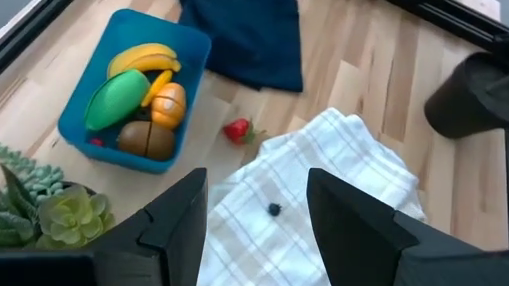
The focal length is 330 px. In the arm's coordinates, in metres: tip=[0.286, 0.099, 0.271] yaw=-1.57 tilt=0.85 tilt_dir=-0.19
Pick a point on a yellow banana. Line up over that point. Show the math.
Yellow banana: at (144, 57)
Spot straight below the gripper: (187, 263)
Offset right in the picture ≈ -0.077 m
Offset up in the picture ≈ 0.242 m
Picture right, in the arm's axes = (cos(yaw), sin(yaw)) = (cos(-1.57), sin(-1.57)) = (0.001, -1.000)
Picture up, in the arm's axes = (-sin(yaw), cos(yaw)) = (1.000, 0.001)
Move = offset right · picture right + offset up · picture up = -0.077 · (0.001, -1.000) + 0.242 · (1.000, 0.001) = (0.242, 0.077) m
New position = tip + move = (0.286, 0.099) + (0.242, 0.077) = (0.528, 0.176) m
Distance to move = √(0.242² + 0.077²) = 0.254 m
Lined up before moving (within 0.02 m)? 0.254 ≥ 0.02, so no
